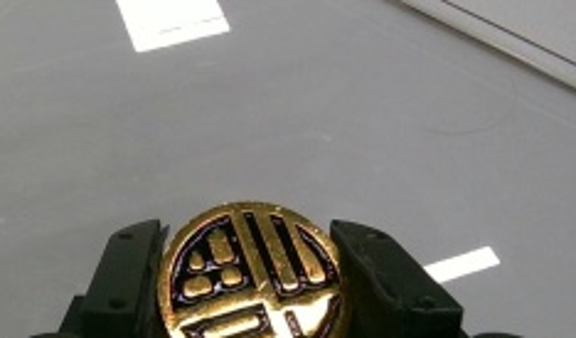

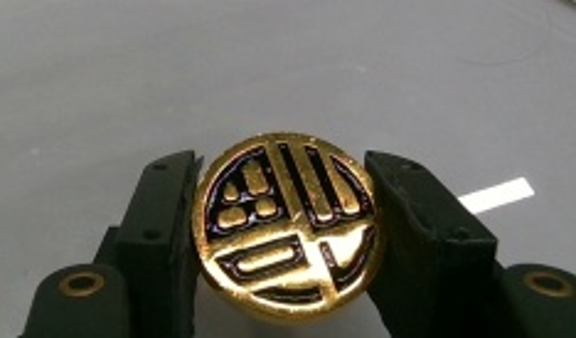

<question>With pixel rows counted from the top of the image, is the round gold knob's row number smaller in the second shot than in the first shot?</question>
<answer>yes</answer>
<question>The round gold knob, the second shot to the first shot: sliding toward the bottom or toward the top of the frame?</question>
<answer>toward the bottom</answer>
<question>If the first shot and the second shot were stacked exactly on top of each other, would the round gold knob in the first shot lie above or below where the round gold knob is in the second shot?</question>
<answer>below</answer>
